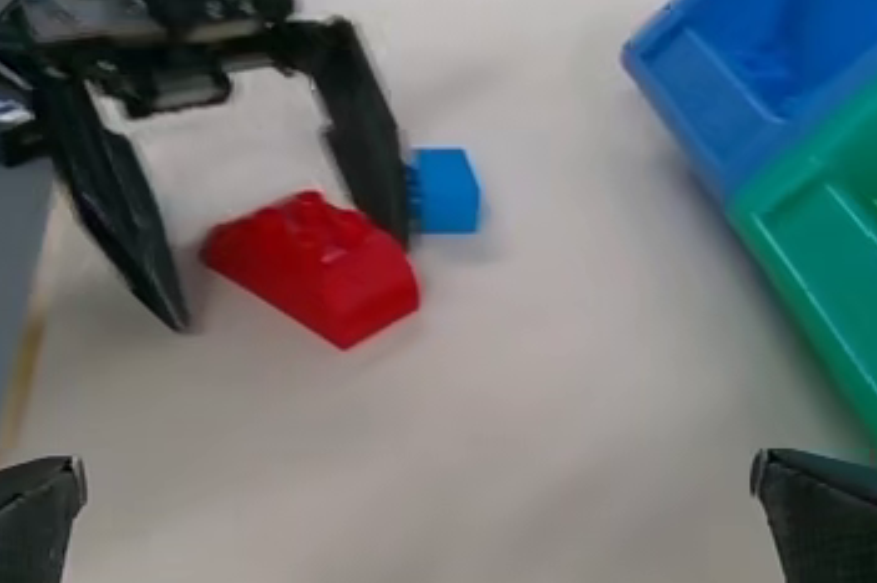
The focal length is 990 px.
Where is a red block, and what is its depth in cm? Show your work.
Pixel: (310, 257)
Endpoints: (247, 217), (406, 315)
Size in the image = sqrt((406 - 247)^2 + (315 - 217)^2) = 187 px
Real size: about 5.2 cm
Distance = focal length * real size / size in the image = 990 * 5.2 / 187 = 27.5 cm
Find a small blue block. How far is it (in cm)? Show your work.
Pixel: (444, 173)
Endpoints: (414, 191), (479, 191)
Size in the image = 479 - 414 = 65 px
Real size: about 2.0 cm
Distance = focal length * real size / size in the image = 990 * 2.0 / 65 = 30.5 cm
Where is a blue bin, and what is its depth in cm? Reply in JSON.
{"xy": [793, 21], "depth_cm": 35.7}
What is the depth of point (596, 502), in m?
0.226
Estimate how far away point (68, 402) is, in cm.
24.3
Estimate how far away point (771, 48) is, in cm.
36.2
